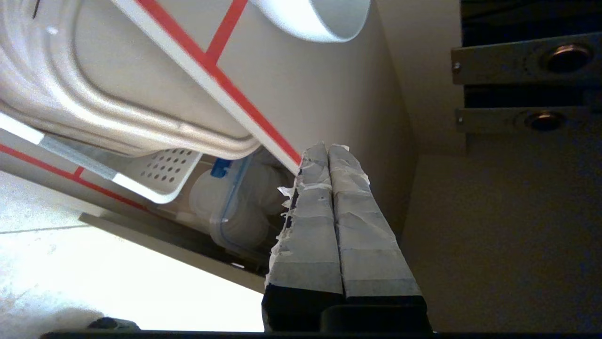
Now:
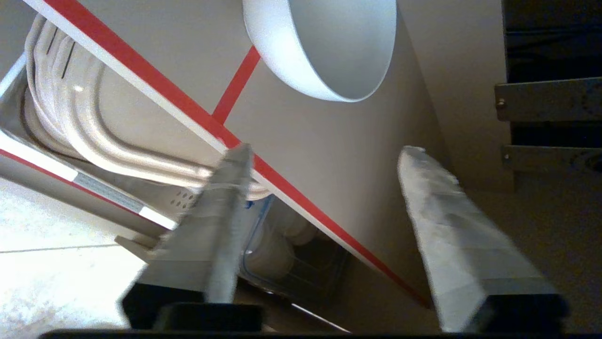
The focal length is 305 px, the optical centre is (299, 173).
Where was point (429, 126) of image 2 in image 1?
[393, 91]
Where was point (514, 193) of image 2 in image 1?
[466, 155]
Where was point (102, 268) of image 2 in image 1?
[65, 251]
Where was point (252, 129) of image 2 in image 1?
[242, 72]
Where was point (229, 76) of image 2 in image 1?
[220, 15]
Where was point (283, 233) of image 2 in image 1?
[257, 202]
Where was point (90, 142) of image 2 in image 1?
[69, 90]
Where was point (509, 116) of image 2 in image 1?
[463, 79]
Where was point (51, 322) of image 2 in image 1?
[11, 310]
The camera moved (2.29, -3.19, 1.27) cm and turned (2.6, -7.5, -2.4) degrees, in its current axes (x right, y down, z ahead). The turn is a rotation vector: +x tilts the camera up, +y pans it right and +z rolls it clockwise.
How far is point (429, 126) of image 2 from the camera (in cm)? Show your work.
Same point in image 1: (393, 91)
Lens distortion: small
With the camera's turn undone = (393, 91) rotated by (-2.6, 7.5, 2.4) degrees = (441, 107)
Parallax in y = 107 - 126 = -19 px
Pixels from centre = 107 - 173 = -66 px
Depth = (focal length * move down - pixels from centre * move ahead) / parallax = (305 * (-3.19) - (-66) * 1.27) / (-19) = (-972.95 - (-83.82)) / (-19) = -889.13 / (-19) = 46.8 cm
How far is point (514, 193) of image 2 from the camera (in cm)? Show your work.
Same point in image 1: (466, 155)
Lens distortion: small
With the camera's turn undone = (466, 155) rotated by (-2.6, 7.5, 2.4) degrees = (522, 176)
Parallax in y = 176 - 193 = -17 px
Pixels from centre = 176 - 173 = 3 px
Depth = (focal length * move down - pixels from centre * move ahead) / parallax = (305 * (-3.19) - 3 * 1.27) / (-17) = (-972.95 - 3.81) / (-17) = -976.76 / (-17) = 57.5 cm
